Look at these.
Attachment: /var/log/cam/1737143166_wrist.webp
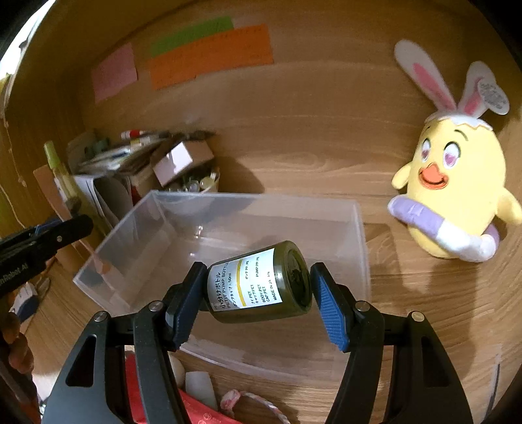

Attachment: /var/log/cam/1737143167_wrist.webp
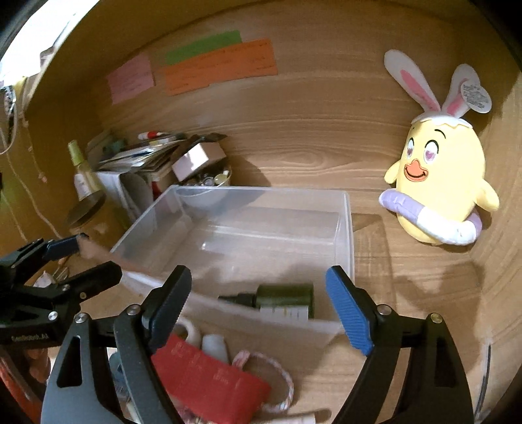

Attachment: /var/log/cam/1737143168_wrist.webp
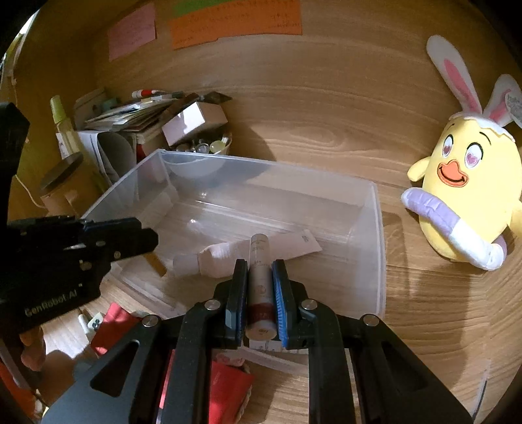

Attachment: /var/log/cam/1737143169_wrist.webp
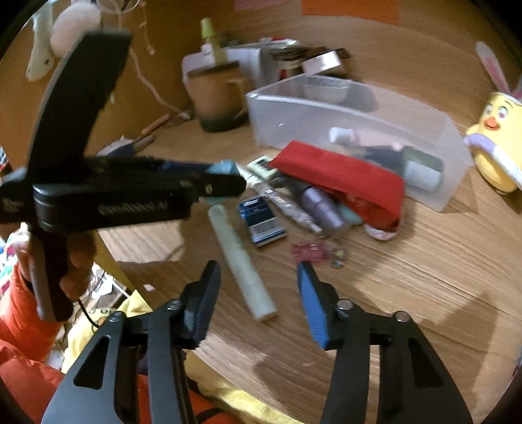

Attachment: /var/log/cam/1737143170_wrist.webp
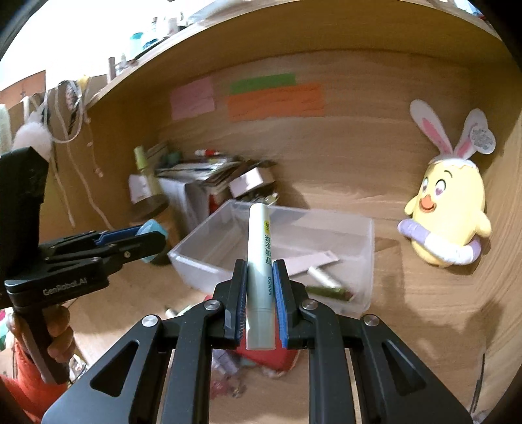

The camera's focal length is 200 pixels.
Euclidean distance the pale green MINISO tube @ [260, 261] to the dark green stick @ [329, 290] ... 0.146 metres
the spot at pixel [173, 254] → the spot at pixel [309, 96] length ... 0.358 metres
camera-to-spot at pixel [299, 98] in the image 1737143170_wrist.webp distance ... 0.333 metres
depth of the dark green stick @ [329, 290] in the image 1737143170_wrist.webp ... 0.219 metres
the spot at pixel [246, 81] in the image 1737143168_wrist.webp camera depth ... 0.243 metres
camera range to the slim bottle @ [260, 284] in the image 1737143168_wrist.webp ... 0.104 metres
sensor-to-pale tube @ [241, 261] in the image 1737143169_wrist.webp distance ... 0.140 metres
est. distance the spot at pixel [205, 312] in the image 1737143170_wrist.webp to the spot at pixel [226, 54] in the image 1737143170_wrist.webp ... 0.371 metres
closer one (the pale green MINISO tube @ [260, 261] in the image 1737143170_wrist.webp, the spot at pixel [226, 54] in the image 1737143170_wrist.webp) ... the pale green MINISO tube @ [260, 261] in the image 1737143170_wrist.webp
